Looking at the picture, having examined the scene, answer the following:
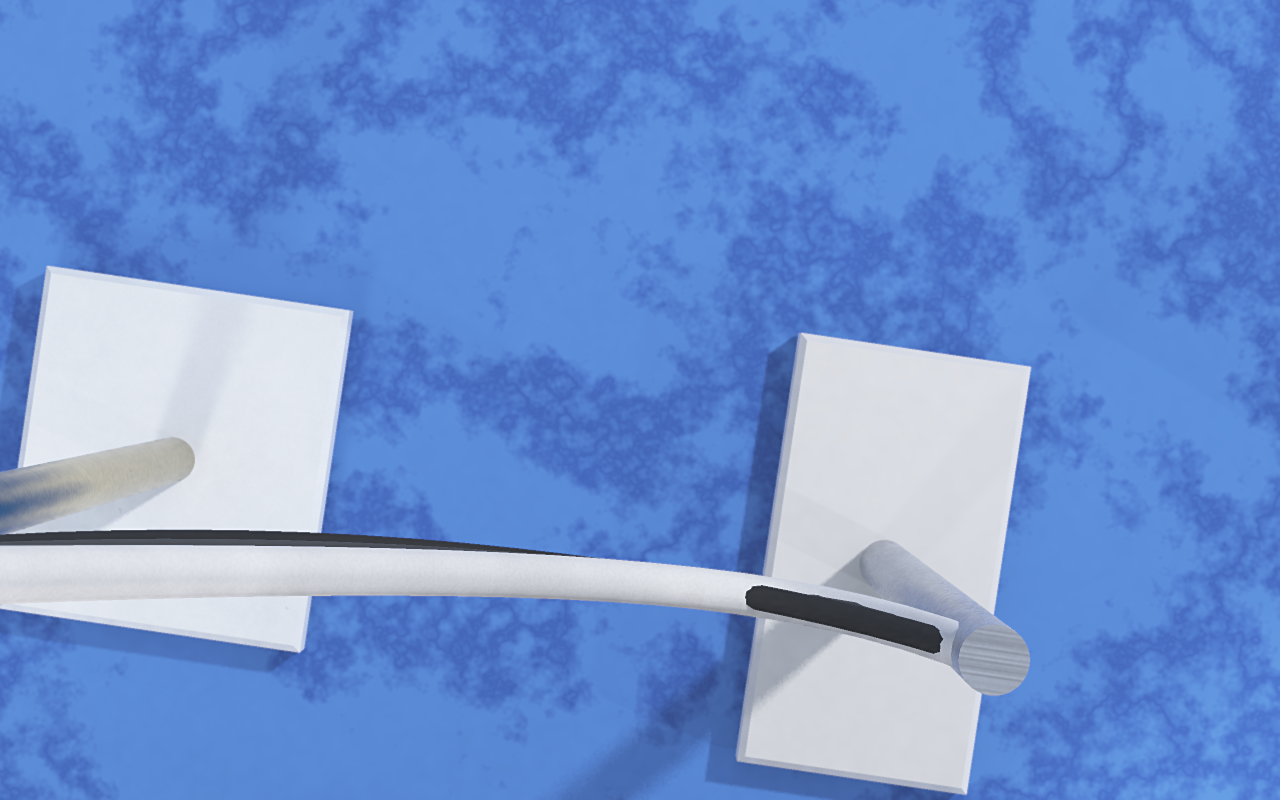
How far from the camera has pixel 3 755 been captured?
0.822 m

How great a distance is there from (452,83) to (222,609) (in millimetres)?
168

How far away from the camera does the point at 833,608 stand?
614mm

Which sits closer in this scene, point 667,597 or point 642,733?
point 667,597

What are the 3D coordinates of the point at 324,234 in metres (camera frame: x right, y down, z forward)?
(-0.093, -0.049, 0.819)

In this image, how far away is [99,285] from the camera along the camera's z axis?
2.638ft

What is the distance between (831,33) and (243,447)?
0.691 feet

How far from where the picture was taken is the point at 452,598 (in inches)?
32.33

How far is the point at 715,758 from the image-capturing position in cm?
82.3

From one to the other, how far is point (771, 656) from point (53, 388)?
0.222 metres

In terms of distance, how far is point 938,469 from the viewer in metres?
0.806

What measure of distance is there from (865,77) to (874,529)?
5.24 inches

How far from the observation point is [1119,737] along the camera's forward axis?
0.823 meters

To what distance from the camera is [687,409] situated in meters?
0.820

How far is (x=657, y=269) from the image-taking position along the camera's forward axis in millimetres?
820

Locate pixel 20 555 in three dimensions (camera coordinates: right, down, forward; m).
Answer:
(-0.102, 0.026, 0.456)

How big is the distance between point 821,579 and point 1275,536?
13.7cm

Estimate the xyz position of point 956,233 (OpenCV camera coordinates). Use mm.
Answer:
(93, -49, 820)

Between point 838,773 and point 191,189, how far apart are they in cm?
25.6

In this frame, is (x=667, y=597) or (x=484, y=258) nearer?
(x=667, y=597)
